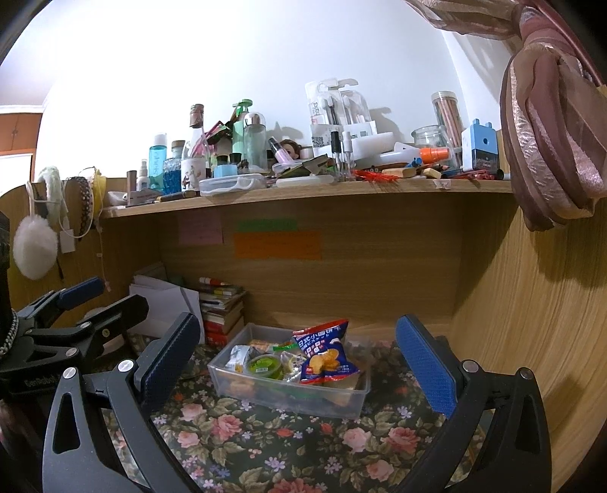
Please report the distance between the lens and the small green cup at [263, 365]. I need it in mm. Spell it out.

Three hundred forty-two millimetres

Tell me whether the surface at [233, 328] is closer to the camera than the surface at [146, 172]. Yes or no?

No

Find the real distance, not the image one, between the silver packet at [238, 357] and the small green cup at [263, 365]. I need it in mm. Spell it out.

Fifty millimetres

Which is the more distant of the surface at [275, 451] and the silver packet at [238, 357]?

The silver packet at [238, 357]

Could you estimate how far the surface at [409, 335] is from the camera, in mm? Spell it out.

Ninety-one millimetres

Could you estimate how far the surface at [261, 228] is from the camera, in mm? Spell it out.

Five hundred nineteen millimetres

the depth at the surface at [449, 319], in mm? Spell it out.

Four hundred fifty millimetres

